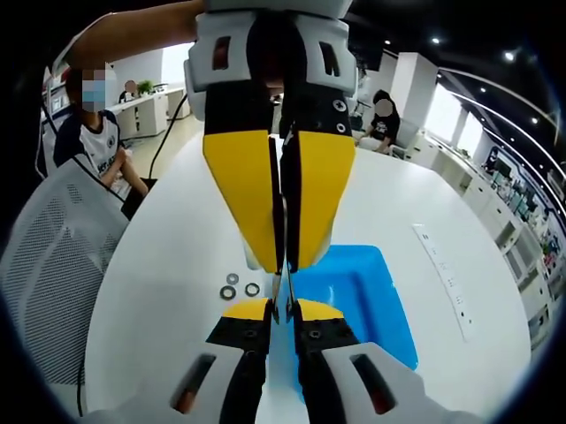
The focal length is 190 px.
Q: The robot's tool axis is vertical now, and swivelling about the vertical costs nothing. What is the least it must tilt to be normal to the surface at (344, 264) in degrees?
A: 81°
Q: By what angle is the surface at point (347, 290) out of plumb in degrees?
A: 89°
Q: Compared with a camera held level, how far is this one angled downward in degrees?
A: 41°
